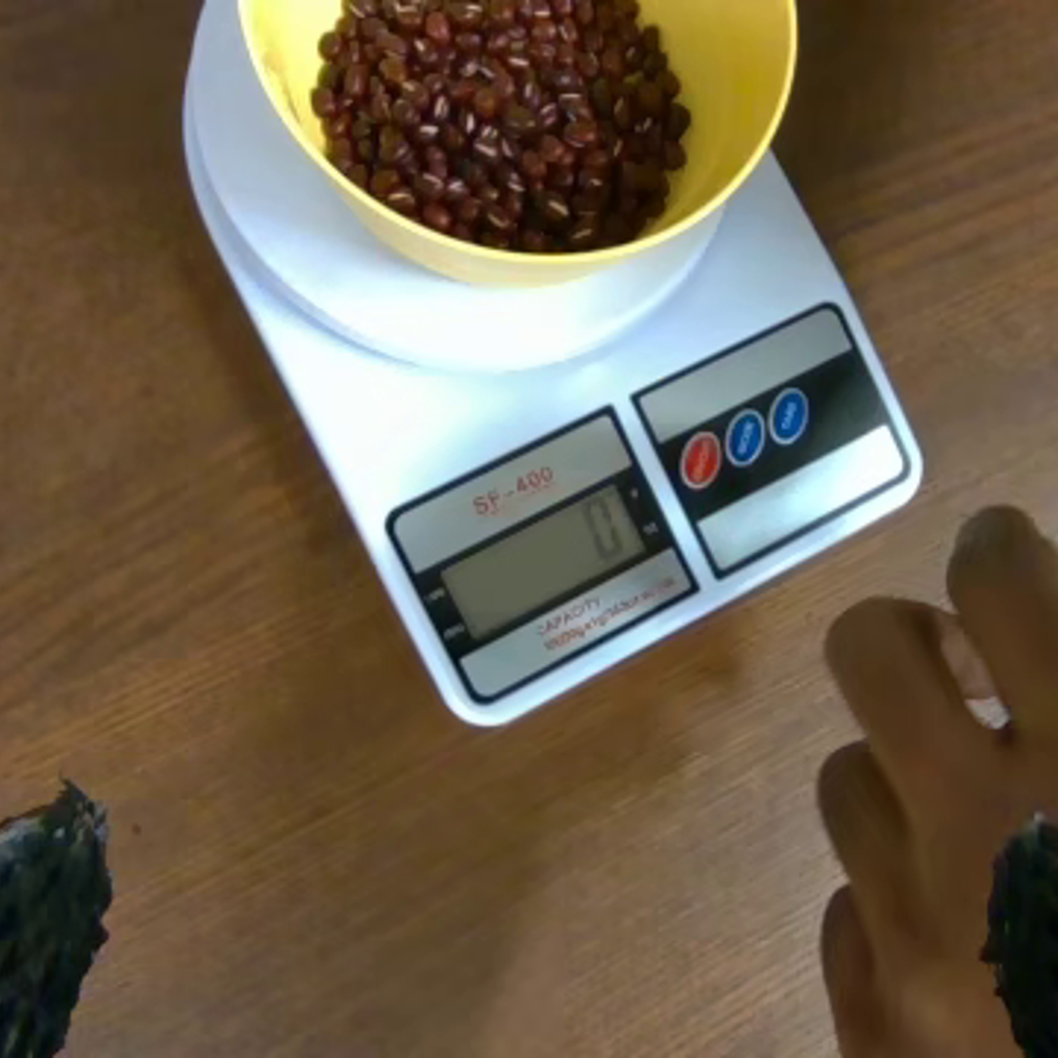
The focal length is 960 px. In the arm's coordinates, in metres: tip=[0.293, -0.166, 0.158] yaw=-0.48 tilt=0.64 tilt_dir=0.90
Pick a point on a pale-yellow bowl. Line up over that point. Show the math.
Pale-yellow bowl: at (504, 148)
Going straight down, the gripper lands at: (474, 758)
Error right in the picture ≈ 0.001 m
Error up in the picture ≈ 0.146 m
Picture right, in the arm's axes = (cos(yaw), sin(yaw)) = (cos(-0.48), sin(-0.48)) = (0.887, -0.462)
Picture up, in the arm's axes = (-sin(yaw), cos(yaw)) = (0.462, 0.887)
Move = error right × picture right + error up × picture up = 0.001 × (0.887, -0.462) + 0.146 × (0.462, 0.887) = (0.068, 0.129) m
Target = tip + move = (0.293, -0.166) + (0.068, 0.129) = (0.361, -0.037) m
Distance to move = √(0.068² + 0.129²) = 0.146 m
Lined up before moving (within 0.02 m)? 0.146 ≥ 0.02, so no
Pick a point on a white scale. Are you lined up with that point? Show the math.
White scale: at (565, 468)
Going straight down, the gripper lands at: (474, 758)
Error right in the picture ≈ 0.021 m
Error up in the picture ≈ 0.076 m
Picture right, in the arm's axes = (cos(yaw), sin(yaw)) = (cos(-0.48), sin(-0.48)) = (0.887, -0.462)
Picture up, in the arm's axes = (-sin(yaw), cos(yaw)) = (0.462, 0.887)
Move = error right × picture right + error up × picture up = 0.021 × (0.887, -0.462) + 0.076 × (0.462, 0.887) = (0.054, 0.058) m
Target = tip + move = (0.293, -0.166) + (0.054, 0.058) = (0.347, -0.108) m
Distance to move = √(0.054² + 0.058²) = 0.079 m
Lined up (within 0.02 m)? 0.079 ≥ 0.02, so no
